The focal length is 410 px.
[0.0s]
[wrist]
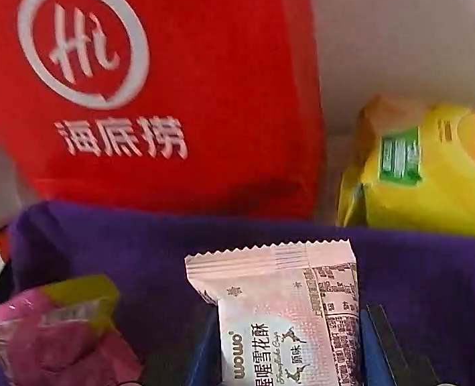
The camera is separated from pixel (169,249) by 0.269 meters.
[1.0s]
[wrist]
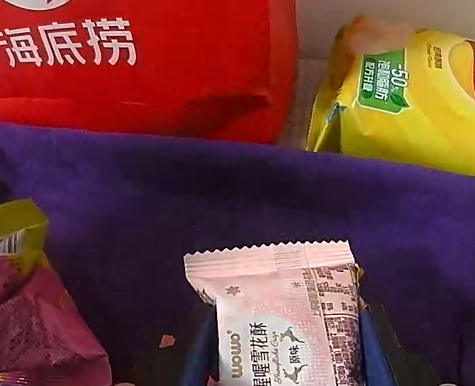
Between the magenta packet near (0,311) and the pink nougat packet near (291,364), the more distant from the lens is the magenta packet.
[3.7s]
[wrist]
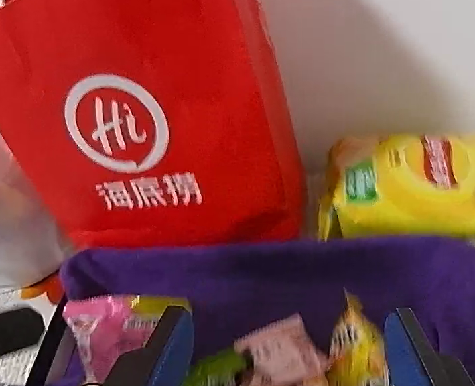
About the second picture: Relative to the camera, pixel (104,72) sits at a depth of 0.204 meters.
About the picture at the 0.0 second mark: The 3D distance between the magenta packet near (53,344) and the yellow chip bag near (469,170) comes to 0.261 meters.
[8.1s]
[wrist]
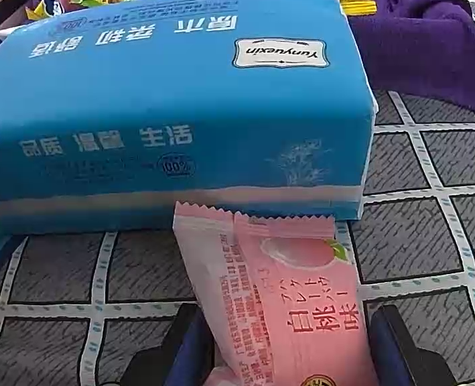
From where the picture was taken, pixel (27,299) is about 0.135 meters away.
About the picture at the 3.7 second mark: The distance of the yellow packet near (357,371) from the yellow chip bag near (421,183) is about 0.174 meters.
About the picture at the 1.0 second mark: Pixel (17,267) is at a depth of 0.155 meters.
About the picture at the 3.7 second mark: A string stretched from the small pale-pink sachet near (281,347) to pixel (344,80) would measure 0.256 meters.
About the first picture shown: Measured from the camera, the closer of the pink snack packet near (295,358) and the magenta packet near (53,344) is the pink snack packet.
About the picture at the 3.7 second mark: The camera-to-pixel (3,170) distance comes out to 0.368 meters.
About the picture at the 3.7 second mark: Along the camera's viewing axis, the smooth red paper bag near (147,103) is 0.273 meters out.
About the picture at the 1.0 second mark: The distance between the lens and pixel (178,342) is 0.096 meters.
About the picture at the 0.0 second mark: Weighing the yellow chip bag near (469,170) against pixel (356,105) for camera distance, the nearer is the yellow chip bag near (469,170).
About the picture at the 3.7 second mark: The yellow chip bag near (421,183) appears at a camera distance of 0.320 meters.
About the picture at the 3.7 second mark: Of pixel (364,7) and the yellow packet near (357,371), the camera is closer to the yellow packet near (357,371).
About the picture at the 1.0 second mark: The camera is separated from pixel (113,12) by 0.172 meters.
